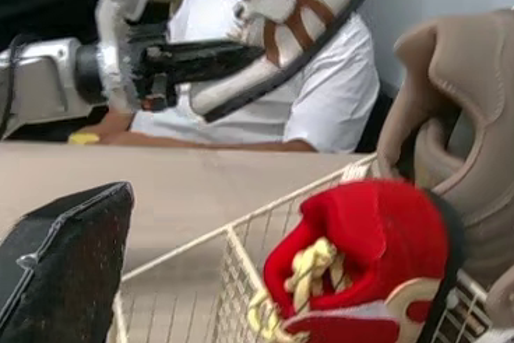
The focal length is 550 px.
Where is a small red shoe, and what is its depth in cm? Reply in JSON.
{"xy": [361, 279], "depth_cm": 21.6}
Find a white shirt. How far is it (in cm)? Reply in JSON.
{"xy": [323, 107], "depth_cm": 96.2}
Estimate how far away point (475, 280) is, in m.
0.250
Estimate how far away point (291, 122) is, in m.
0.980
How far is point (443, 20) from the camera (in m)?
0.246
